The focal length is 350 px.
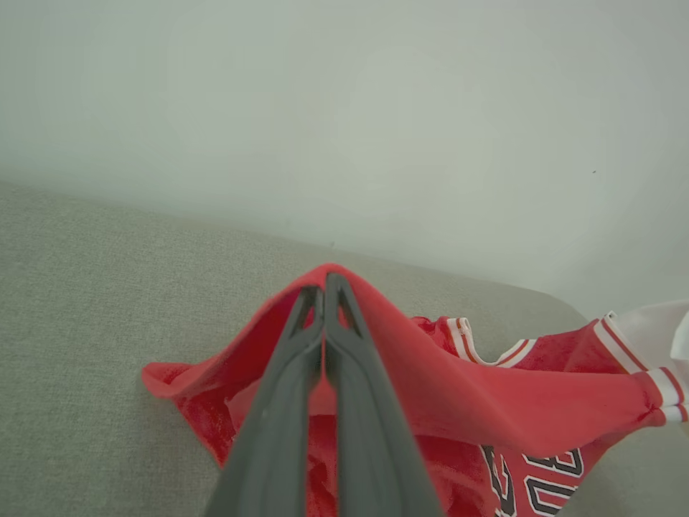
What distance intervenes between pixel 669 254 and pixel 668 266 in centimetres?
5.9

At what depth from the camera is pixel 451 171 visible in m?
0.576

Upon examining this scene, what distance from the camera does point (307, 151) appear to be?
0.496 m

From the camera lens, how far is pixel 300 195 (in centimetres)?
54.0

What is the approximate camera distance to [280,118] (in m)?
0.456

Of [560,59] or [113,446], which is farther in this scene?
[560,59]

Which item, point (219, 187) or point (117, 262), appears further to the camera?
point (219, 187)

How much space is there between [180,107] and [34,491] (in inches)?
16.04

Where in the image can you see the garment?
(470, 395)

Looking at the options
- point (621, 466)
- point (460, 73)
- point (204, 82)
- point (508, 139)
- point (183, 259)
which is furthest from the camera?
point (508, 139)

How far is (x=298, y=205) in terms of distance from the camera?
0.550 metres

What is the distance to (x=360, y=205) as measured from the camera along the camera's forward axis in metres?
0.580

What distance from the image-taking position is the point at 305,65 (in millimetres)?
422

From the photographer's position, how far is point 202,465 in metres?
0.189

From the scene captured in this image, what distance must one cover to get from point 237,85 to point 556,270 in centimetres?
77.0

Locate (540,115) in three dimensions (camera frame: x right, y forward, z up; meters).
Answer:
(0.302, 0.546, 0.220)

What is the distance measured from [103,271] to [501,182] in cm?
59.8

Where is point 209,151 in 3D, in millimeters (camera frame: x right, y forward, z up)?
(-185, 462, 147)

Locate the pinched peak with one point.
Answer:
[324,284]
